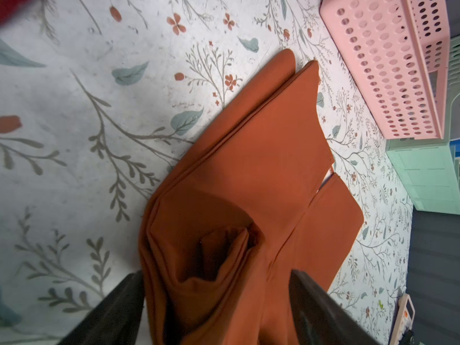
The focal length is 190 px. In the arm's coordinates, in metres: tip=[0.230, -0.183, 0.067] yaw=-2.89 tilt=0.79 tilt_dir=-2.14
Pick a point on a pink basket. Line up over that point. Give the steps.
Pink basket: pixel (387, 35)
Where the gripper would land: (176, 255)
Offset right in the image ≈ 0.270 m
Offset up in the image ≈ 0.222 m
Image right, in the arm's axes = (cos(yaw), sin(yaw)) = (cos(-2.89), sin(-2.89)) = (-0.969, -0.249)
Image up, in the arm's axes = (-sin(yaw), cos(yaw)) = (0.249, -0.969)
Move = offset right × image right + offset up × image up = 0.270 × (-0.969, -0.249) + 0.222 × (0.249, -0.969) = (-0.206, -0.282) m
New position = tip + move = (0.230, -0.183) + (-0.206, -0.282) = (0.024, -0.465) m
Distance to move = √((-0.206)² + (-0.282)²) = 0.349 m
Lined up to begin with (within 0.02 m)? 0.349 ≥ 0.02, so no
